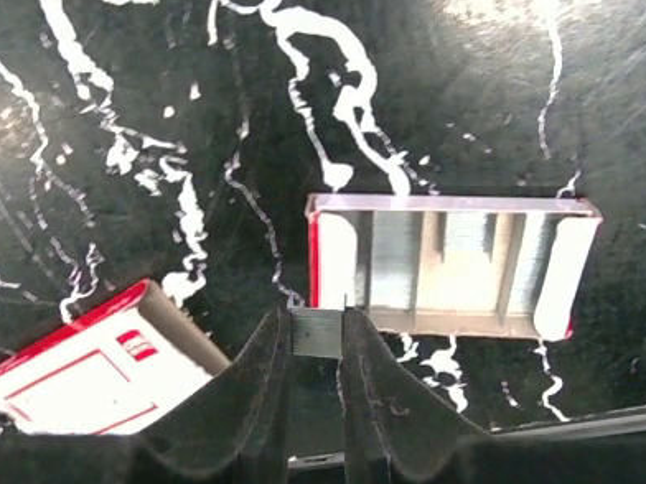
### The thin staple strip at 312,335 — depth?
About 15.2 centimeters.

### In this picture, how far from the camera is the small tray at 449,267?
Close to 17.2 centimeters.

